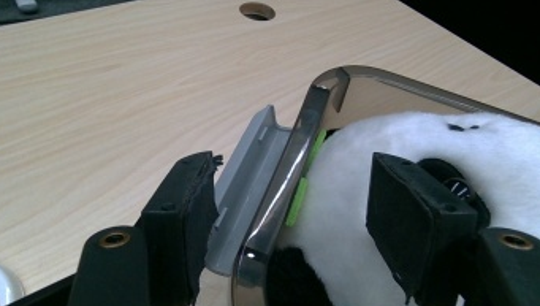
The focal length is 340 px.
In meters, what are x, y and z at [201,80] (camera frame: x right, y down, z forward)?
(-0.072, -0.076, 0.362)

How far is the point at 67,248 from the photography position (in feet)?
0.743

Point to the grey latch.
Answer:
[246,179]

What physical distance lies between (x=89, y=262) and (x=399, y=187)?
0.217ft

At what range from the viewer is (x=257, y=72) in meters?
0.385

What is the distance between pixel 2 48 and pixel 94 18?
0.332ft

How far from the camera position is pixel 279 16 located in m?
0.474

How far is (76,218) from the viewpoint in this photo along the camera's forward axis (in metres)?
0.241

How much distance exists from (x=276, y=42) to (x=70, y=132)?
0.843 ft

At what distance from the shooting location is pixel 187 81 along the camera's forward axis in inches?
13.99

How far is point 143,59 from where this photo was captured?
14.44 inches

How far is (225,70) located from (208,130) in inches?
3.67

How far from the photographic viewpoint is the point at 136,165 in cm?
27.9

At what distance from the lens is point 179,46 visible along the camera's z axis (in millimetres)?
393

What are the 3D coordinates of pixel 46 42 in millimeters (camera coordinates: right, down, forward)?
(-235, -117, 359)

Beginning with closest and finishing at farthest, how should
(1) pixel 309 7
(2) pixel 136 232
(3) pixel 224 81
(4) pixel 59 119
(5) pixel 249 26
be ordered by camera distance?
(2) pixel 136 232
(4) pixel 59 119
(3) pixel 224 81
(5) pixel 249 26
(1) pixel 309 7

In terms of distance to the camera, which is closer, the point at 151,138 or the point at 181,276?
the point at 181,276
